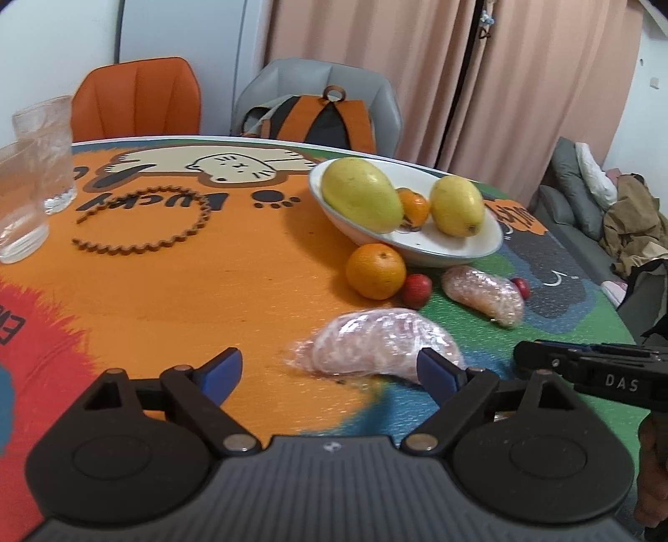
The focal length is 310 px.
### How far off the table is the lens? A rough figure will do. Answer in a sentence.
The camera is at 15 cm.

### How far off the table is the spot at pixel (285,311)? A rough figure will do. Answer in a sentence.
It's 0 cm up.

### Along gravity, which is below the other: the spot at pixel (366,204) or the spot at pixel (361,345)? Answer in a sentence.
It's the spot at pixel (361,345).

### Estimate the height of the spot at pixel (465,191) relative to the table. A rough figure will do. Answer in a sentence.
It's 6 cm up.

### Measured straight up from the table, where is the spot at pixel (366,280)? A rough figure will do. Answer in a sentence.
Its height is 2 cm.

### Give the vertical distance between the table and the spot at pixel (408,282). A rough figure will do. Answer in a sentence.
Its height is 2 cm.

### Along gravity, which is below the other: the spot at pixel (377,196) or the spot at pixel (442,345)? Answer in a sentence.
It's the spot at pixel (442,345).

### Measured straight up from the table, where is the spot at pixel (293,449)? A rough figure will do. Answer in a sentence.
It's 9 cm up.

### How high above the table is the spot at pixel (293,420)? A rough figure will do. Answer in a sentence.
Its height is 0 cm.

